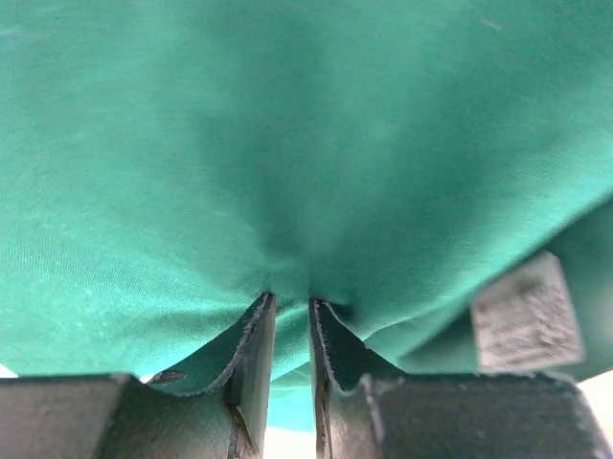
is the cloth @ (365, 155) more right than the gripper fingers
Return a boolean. true
